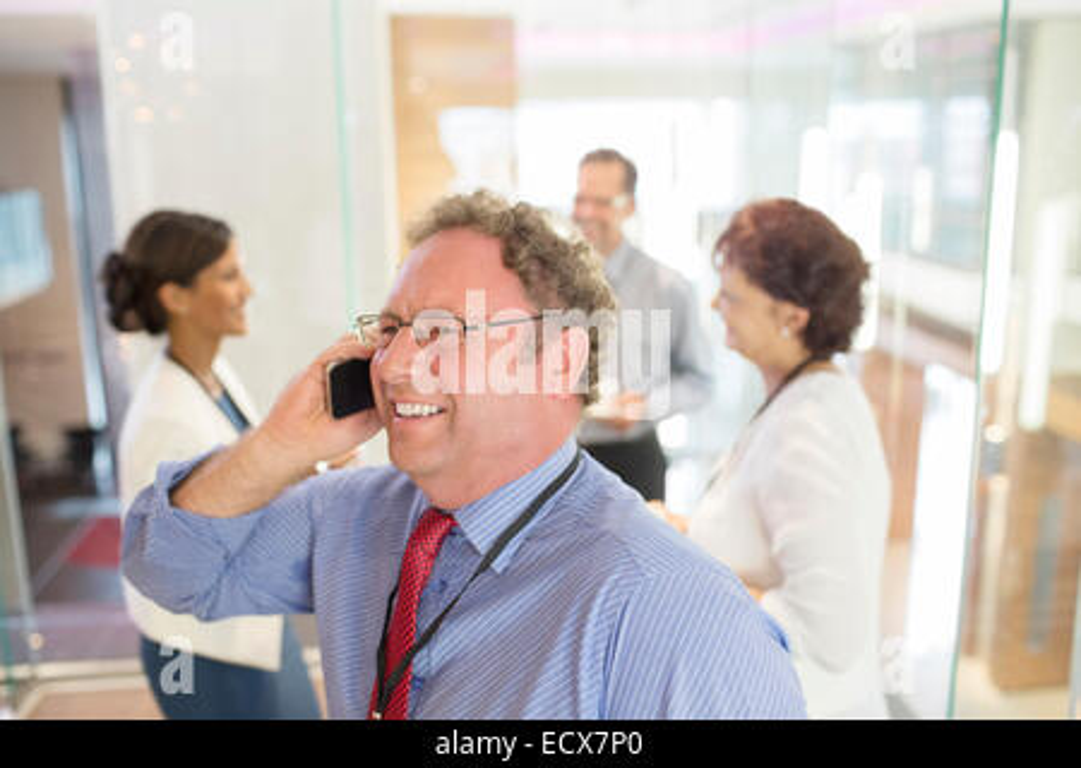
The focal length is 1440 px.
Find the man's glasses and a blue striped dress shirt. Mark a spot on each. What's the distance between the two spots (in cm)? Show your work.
Man's glasses: pixel (423, 327), depth ≈ 140.5 cm
Blue striped dress shirt: pixel (512, 622), depth ≈ 134.0 cm
Difference in the image plane ≈ 29.2 cm
Depth difference = 140.5 - 134.0 = 6.5 cm
Total distance = √(difference in the image plane² + depth difference²) = √(29.2² + 6.5²) = 29.9 cm
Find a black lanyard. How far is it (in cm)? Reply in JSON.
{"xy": [443, 615], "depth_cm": 136.1}
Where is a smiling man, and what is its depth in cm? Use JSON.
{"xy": [464, 514], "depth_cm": 140.6}
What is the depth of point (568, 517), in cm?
138.7
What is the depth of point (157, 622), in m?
1.81
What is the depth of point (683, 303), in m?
1.76
